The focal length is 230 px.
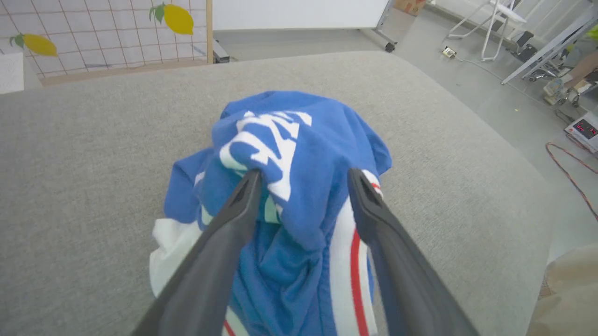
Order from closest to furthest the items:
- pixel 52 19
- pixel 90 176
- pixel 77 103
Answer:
pixel 90 176 → pixel 77 103 → pixel 52 19

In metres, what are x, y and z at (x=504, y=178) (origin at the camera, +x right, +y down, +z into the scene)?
(0.328, 0.028, 0.354)

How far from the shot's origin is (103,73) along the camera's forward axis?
61.9 centimetres

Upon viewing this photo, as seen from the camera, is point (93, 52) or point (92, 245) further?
point (93, 52)

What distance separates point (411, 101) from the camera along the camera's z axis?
1.338 feet

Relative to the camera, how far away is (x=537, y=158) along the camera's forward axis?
3.905ft

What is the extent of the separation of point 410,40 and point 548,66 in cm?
140.8

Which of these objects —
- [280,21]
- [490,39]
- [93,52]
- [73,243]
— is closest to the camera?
[73,243]

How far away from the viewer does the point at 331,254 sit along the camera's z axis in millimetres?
114

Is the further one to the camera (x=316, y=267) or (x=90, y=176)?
(x=90, y=176)

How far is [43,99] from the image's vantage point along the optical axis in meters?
0.206

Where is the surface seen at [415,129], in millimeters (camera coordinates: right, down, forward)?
(180, -47, 348)

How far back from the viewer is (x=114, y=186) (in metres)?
0.171

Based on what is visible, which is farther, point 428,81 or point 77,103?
point 428,81

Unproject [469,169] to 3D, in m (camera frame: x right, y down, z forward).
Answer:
(0.256, 0.013, 0.335)

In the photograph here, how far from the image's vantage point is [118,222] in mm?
157

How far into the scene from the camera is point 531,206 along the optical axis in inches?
13.07

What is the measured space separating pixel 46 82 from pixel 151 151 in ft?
2.136

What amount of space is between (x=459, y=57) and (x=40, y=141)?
2.392 metres

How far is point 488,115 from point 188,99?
1.672 m

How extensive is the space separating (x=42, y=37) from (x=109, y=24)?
0.141m

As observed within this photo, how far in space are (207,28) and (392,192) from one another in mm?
719

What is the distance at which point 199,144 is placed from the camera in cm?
21.5
